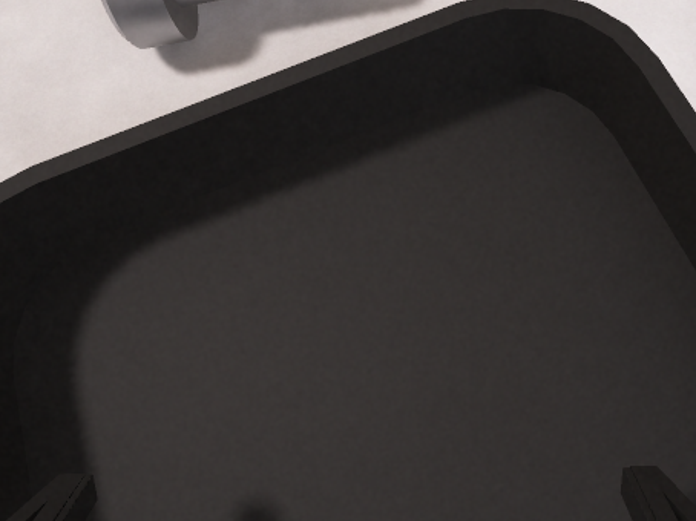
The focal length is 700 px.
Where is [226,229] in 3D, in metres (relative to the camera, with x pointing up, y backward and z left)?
(0.008, -0.186, 0.032)

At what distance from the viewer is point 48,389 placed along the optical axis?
0.179m

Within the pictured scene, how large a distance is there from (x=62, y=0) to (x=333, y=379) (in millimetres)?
153

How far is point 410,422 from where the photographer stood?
0.529 ft

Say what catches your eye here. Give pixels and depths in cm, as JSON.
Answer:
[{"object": "tray", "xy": [397, 333], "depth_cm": 16.9}]

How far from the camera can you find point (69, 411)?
6.95 inches

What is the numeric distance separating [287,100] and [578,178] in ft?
0.247

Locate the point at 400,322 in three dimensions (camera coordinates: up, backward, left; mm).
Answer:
(-15, -170, -13)

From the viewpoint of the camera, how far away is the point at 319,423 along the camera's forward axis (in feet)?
0.541

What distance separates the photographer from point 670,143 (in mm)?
148

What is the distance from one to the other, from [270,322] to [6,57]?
0.413ft

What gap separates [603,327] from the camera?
0.161m

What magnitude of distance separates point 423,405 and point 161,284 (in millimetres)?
73

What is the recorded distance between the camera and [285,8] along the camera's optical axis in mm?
212

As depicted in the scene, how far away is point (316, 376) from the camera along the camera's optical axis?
169 mm
